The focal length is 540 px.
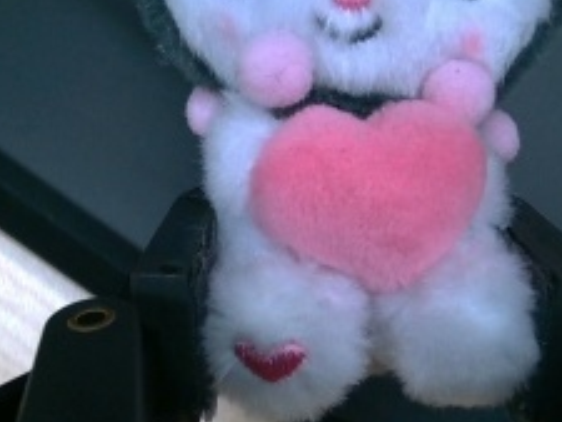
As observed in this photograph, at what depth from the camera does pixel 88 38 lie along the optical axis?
0.534 feet

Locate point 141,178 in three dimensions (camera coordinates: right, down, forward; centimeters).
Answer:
(-4.1, -1.0, 16.1)

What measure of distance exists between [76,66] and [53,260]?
0.058 meters

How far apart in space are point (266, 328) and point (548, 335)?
1.47 inches

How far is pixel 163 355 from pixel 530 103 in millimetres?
136

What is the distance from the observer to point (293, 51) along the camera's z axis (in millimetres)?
70

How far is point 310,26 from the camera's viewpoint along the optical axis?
0.071 metres

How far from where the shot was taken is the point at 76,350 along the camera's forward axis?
6.4 centimetres

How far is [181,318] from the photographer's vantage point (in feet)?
0.241

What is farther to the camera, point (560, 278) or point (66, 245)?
point (66, 245)

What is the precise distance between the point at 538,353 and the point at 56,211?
13.4cm

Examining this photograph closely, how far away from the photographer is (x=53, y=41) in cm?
16.3

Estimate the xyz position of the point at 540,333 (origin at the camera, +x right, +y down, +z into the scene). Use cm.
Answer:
(3.5, 1.6, 7.1)

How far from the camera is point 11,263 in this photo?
161 mm

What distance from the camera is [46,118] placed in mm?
162

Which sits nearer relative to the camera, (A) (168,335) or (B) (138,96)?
(A) (168,335)

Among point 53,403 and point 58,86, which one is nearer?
point 53,403
